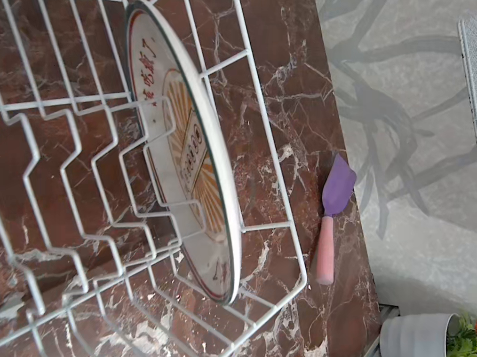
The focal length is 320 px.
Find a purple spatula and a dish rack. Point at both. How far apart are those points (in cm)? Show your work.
Purple spatula: at (339, 183), depth ≈ 53.2 cm
Dish rack: at (57, 308), depth ≈ 26.3 cm
Gap in the image plane ≈ 35.9 cm
Depth gap = 53.2 - 26.3 = 26.9 cm
Distance = √(gap in the image plane² + depth gap²) = √(35.9² + 26.9²) = 44.9 cm
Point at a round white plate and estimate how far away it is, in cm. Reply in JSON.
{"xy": [189, 156], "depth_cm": 24.6}
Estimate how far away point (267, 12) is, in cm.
47.1
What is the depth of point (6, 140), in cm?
24.7
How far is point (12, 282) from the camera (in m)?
0.244
